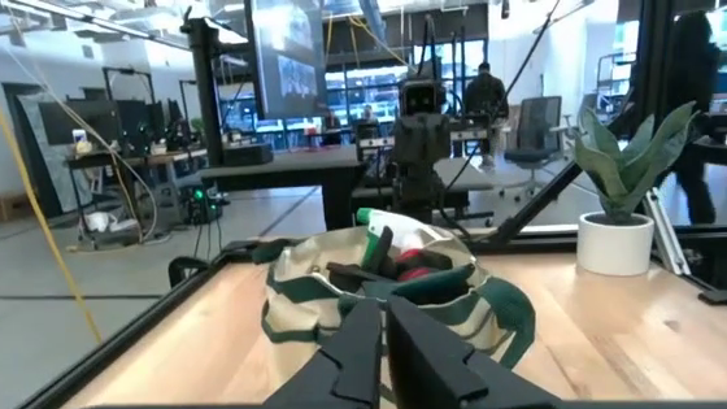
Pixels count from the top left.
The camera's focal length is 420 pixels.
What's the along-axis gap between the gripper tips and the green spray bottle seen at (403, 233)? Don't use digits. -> ten inches
